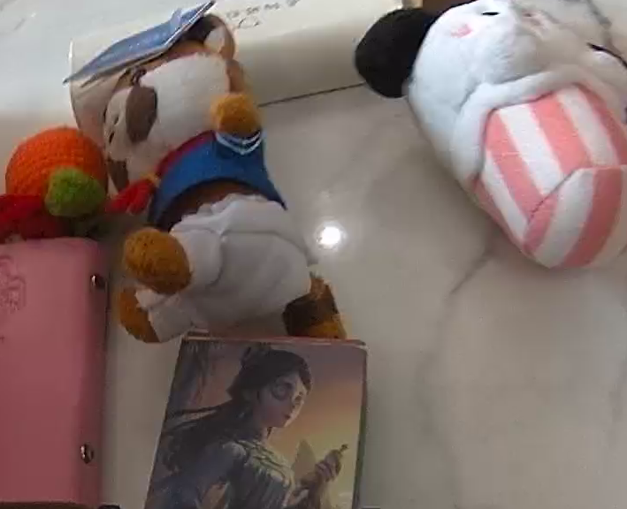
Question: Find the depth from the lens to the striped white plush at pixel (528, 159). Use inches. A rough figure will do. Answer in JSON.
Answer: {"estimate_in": 8}

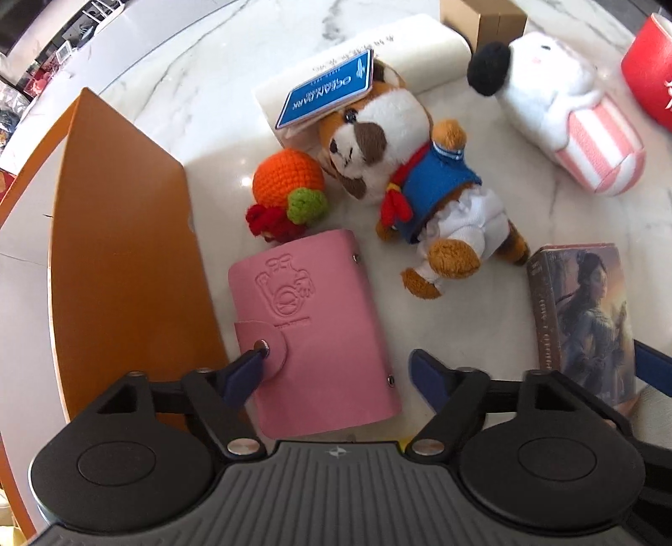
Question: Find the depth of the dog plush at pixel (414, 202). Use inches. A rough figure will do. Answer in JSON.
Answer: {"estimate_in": 5}

